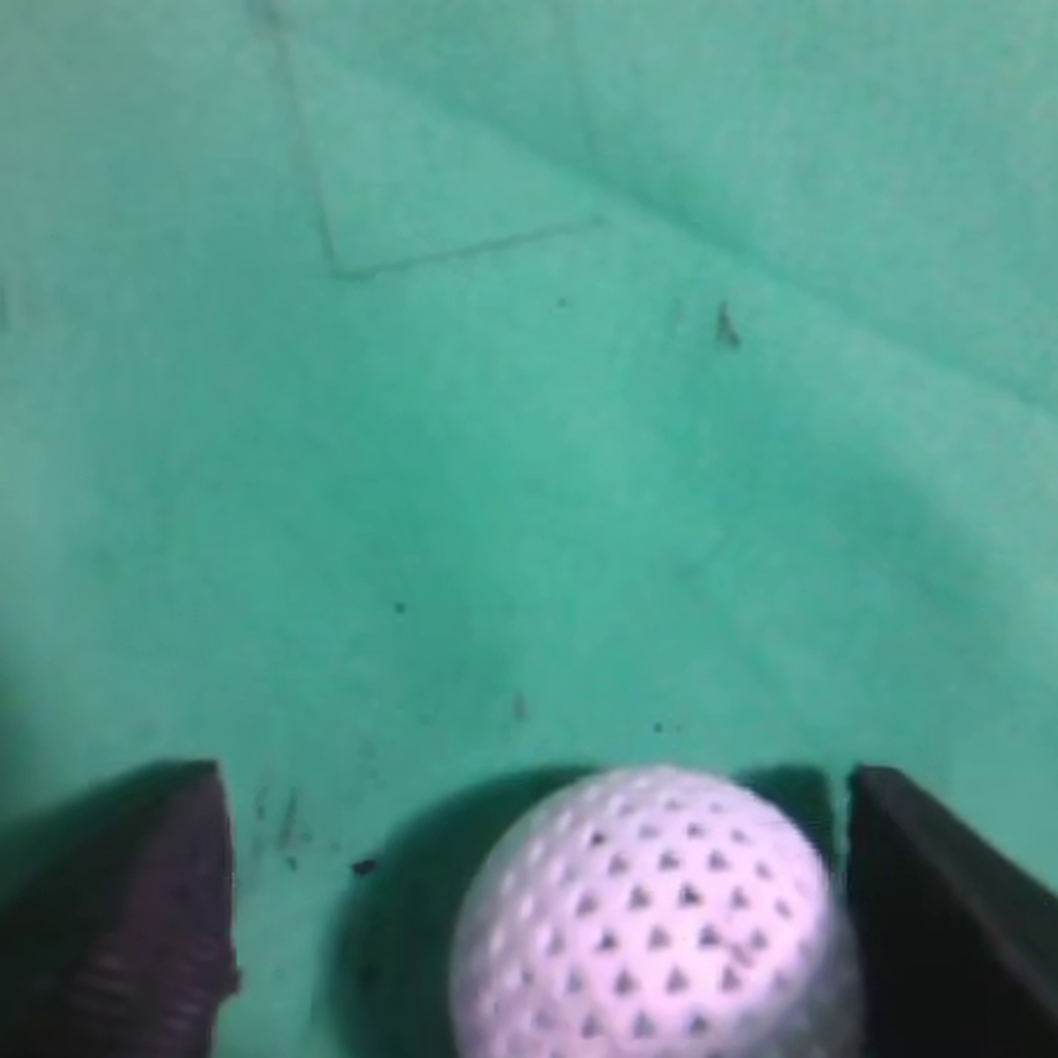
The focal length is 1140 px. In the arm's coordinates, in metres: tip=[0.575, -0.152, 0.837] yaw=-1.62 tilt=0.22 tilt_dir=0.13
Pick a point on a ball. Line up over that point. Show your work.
Ball: at (655, 947)
Spot straight below the gripper: (529, 725)
Offset right in the picture ≈ 0.011 m
Offset up in the picture ≈ -0.006 m
Picture right, in the arm's axes = (cos(yaw), sin(yaw)) = (cos(-1.62), sin(-1.62)) = (-0.049, -0.999)
Picture up, in the arm's axes = (-sin(yaw), cos(yaw)) = (0.999, -0.049)
Move = offset right · picture right + offset up · picture up = 0.011 · (-0.049, -0.999) + (-0.006) · (0.999, -0.049) = (-0.007, -0.011) m
Goal = tip + move = (0.575, -0.152) + (-0.007, -0.011) = (0.568, -0.163) m
Distance to move = √((-0.007)² + (-0.011)²) = 0.013 m
Already lined up (within 0.02 m)? 0.013 < 0.02, so yes
